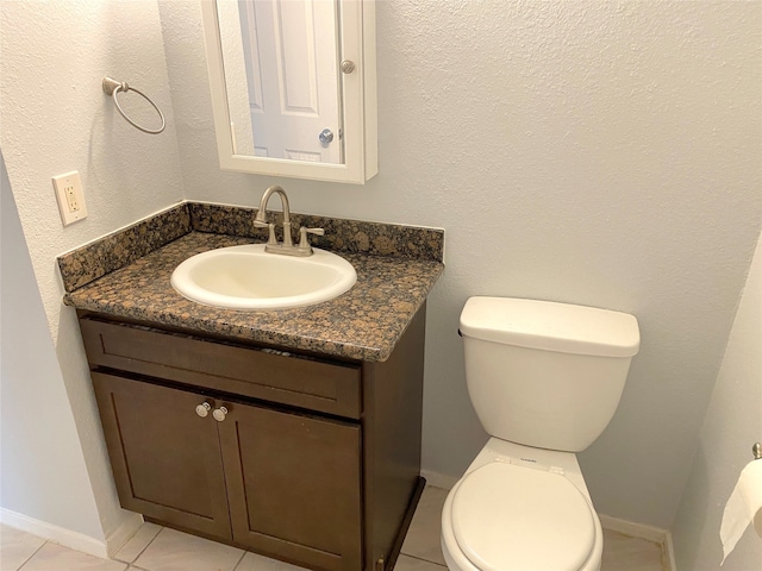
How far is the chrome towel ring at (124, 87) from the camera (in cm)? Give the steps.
Endpoints: (102, 80), (163, 132)
Real size: about 19.8 cm
Size in pixels = sqrt((163 - 102)^2 + (132 - 80)^2) = 80 px
Focal length: about 570 px
Depth = focal length * real size / size in pixels = 570 * 19.8 / 80 = 141.1 cm
